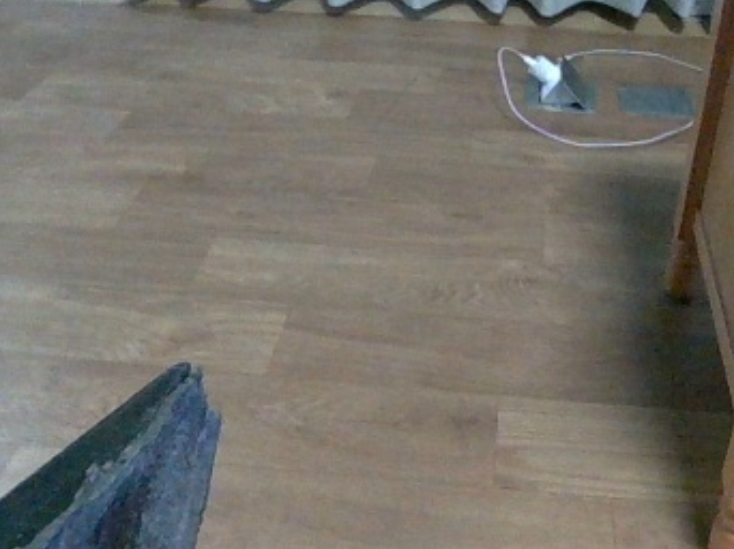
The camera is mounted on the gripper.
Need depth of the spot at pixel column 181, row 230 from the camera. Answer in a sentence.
Measured from the camera, the spot at pixel column 181, row 230 is 113 centimeters away.

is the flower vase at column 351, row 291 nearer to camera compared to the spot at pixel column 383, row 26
I can't find the flower vase in this picture.

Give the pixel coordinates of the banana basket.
I can't tell, because I don't see any banana basket.

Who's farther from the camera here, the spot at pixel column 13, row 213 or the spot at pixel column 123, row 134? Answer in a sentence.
Between the spot at pixel column 13, row 213 and the spot at pixel column 123, row 134, the object deeper in the scene is the spot at pixel column 123, row 134.

